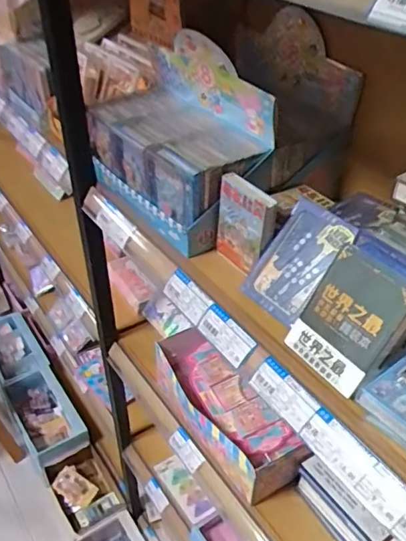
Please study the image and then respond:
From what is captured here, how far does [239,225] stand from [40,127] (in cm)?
54.1

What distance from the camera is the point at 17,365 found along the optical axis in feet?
6.11

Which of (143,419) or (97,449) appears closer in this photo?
(143,419)

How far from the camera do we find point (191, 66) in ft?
2.34

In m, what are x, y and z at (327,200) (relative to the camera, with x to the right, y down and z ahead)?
(0.166, -0.091, 0.689)

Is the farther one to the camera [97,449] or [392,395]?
[97,449]

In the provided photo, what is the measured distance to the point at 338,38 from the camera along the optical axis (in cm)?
66.9

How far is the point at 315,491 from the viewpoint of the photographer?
0.72 m

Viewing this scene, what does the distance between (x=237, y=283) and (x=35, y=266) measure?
4.430ft

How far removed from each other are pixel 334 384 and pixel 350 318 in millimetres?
66

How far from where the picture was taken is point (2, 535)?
1555 mm

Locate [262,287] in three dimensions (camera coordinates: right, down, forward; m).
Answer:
(0.069, 0.021, 0.584)

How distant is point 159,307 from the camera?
1.04 meters

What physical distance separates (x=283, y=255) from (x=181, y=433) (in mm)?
417

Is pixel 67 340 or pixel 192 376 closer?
pixel 192 376

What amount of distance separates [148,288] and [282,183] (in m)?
0.47

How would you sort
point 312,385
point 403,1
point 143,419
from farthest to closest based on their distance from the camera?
point 143,419 → point 312,385 → point 403,1

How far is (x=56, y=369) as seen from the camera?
5.941ft

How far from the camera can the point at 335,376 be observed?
1.577ft

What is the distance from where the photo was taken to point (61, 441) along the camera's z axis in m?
1.60

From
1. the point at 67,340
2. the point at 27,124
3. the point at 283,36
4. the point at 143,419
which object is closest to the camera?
the point at 283,36

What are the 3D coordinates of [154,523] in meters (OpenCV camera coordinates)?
(-0.144, 0.758, 1.442)

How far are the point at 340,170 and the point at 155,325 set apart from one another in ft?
1.62
